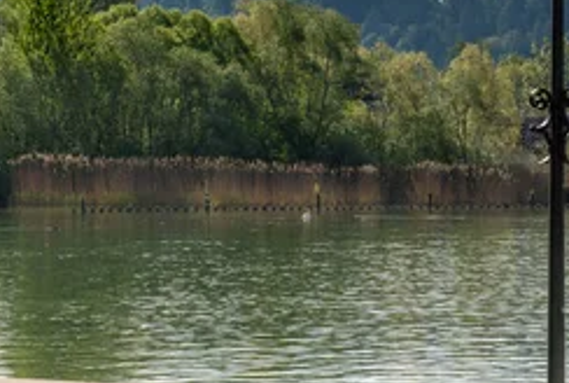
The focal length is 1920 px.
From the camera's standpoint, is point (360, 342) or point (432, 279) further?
point (432, 279)

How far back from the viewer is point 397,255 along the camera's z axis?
52.7m

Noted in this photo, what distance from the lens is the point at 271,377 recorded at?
25.0 metres

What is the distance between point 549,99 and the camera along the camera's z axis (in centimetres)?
1438

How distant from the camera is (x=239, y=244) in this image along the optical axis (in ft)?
190

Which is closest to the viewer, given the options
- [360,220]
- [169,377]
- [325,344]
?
[169,377]

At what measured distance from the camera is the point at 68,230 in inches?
2652

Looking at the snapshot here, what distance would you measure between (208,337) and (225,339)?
1.32 ft

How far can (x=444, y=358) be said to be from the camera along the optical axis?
2781cm

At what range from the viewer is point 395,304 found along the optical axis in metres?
37.2

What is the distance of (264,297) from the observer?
126 feet

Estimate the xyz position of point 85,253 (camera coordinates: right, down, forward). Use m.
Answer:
(-5.55, 1.72, 53.46)

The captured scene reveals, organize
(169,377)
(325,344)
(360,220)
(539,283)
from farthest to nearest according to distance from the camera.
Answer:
(360,220) > (539,283) > (325,344) > (169,377)

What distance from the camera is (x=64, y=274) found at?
4500 centimetres

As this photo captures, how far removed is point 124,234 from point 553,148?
1963 inches

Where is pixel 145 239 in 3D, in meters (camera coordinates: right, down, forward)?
(-4.36, 1.50, 60.45)

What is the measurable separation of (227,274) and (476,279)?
577 centimetres

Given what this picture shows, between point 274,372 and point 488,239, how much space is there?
36699 mm

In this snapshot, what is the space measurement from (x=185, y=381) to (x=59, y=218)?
174ft

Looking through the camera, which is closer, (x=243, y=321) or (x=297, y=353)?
(x=297, y=353)

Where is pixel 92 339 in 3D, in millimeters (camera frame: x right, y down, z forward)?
(-3017, 2320, 30200)

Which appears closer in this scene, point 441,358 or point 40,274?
point 441,358

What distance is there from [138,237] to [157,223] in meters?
10.2
